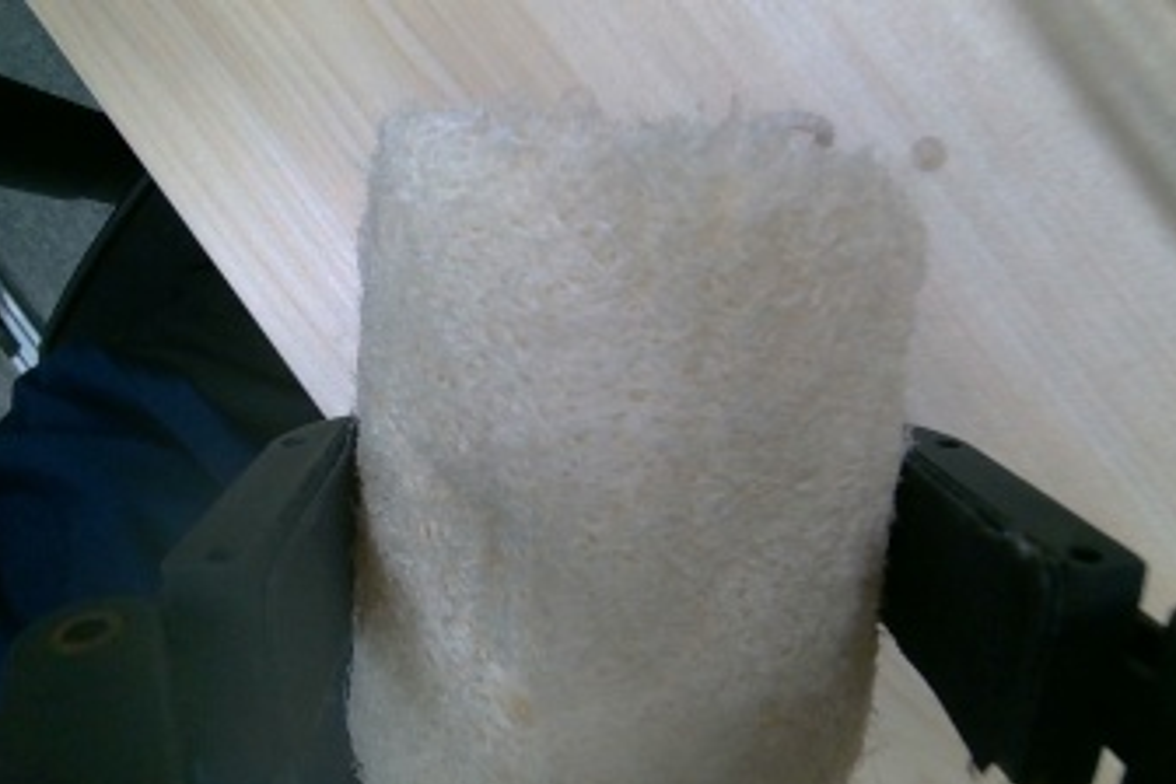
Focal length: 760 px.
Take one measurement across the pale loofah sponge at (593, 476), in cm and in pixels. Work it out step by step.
Real span ≈ 5.6 cm
Edges: (363, 470), (891, 484)
Apparent span = √((891 - 363)² + (484 - 470)²) = 528 px
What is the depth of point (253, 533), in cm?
7.2
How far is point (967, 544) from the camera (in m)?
0.078
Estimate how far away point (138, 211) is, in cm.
41.9
